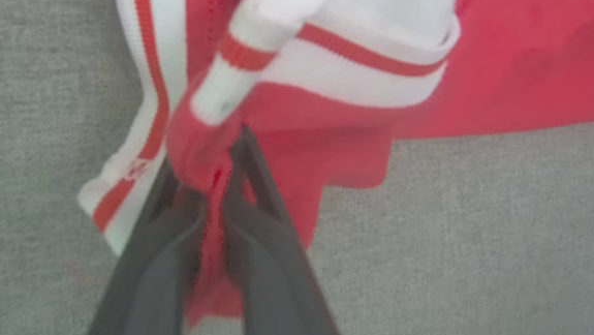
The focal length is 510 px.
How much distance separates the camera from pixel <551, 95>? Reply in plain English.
Roughly 21.4 centimeters.
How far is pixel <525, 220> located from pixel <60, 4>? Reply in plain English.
Just about 19.3 centimeters.
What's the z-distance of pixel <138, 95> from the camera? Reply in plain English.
About 13.8 centimeters from the camera.
